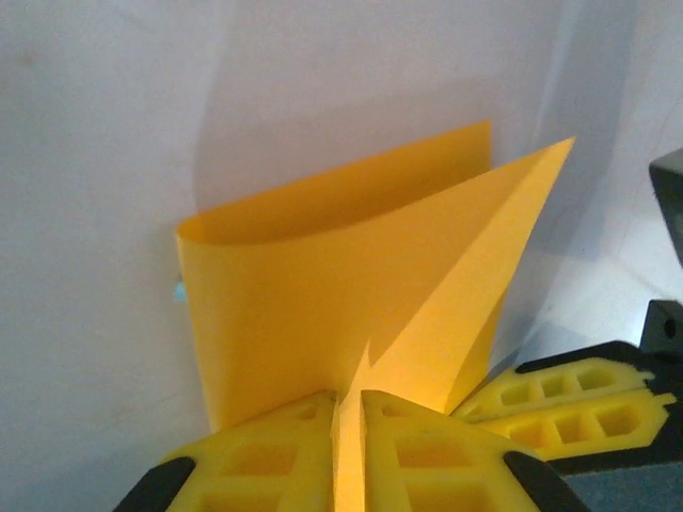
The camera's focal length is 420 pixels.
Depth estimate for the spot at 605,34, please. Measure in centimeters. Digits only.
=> 15.8
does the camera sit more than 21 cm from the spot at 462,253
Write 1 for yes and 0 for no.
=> 0
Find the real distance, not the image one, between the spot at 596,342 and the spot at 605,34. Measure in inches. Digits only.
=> 6.7
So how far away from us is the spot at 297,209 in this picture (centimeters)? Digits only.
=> 7.9
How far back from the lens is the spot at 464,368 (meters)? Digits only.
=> 0.138
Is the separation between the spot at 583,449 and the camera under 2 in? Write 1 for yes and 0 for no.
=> 0
